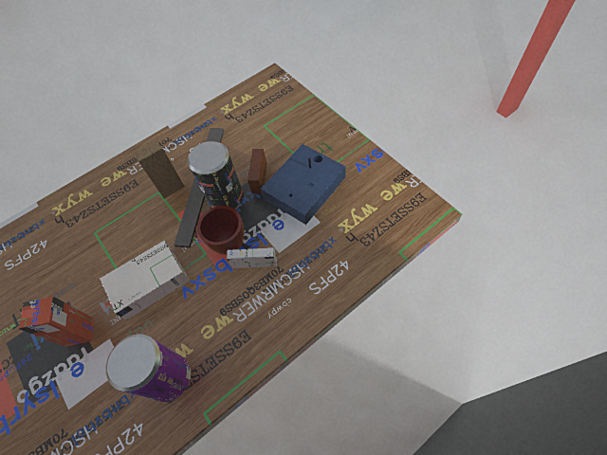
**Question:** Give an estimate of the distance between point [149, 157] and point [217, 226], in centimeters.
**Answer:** 16

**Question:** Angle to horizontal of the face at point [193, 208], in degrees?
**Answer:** 0

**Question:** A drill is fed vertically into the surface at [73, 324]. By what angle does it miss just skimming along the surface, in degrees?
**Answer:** 0

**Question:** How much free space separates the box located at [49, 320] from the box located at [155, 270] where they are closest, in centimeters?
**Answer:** 4

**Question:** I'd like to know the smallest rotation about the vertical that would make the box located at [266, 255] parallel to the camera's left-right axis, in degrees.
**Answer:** 1

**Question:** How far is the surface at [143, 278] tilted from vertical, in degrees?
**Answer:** 90

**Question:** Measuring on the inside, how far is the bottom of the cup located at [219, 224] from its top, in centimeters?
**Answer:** 4

